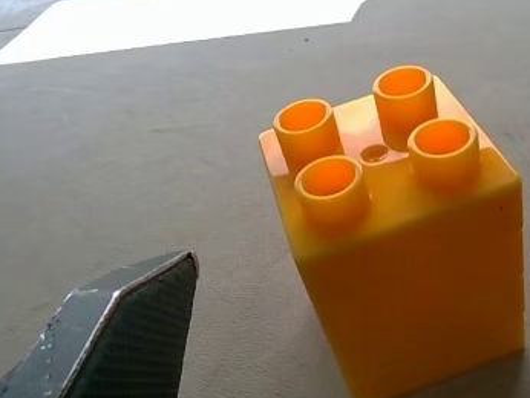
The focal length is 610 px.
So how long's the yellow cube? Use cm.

about 5 centimetres

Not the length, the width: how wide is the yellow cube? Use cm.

about 3 centimetres

